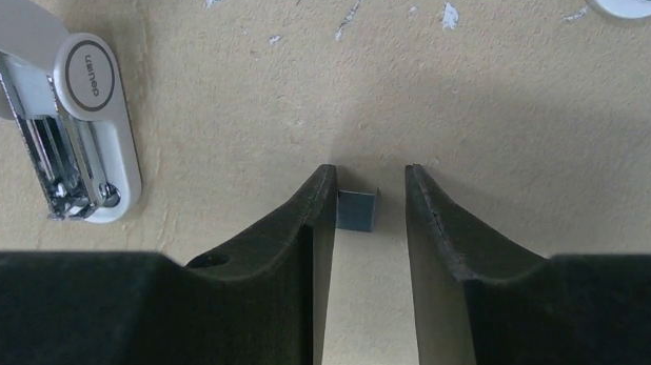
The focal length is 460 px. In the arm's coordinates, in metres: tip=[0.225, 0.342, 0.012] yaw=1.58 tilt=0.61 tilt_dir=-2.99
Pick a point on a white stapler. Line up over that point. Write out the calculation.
White stapler: at (45, 80)
Where the gripper would land: (371, 170)
Gap right in the image ~ -0.090 m
Gap up in the image ~ 0.034 m
Image right, in the arm's axes = (cos(yaw), sin(yaw)) = (cos(1.58), sin(1.58)) = (-0.009, 1.000)
Image up, in the arm's axes = (-sin(yaw), cos(yaw)) = (-1.000, -0.009)
Move = gap right * image right + gap up * image up = -0.090 * (-0.009, 1.000) + 0.034 * (-1.000, -0.009) = (-0.033, -0.090) m
Target = tip + move = (0.225, 0.342) + (-0.033, -0.090) = (0.192, 0.252) m
Distance to move = sqrt((-0.033)**2 + (-0.090)**2) = 0.096 m
Lined up already (within 0.02 m)? 0.096 >= 0.02, so no
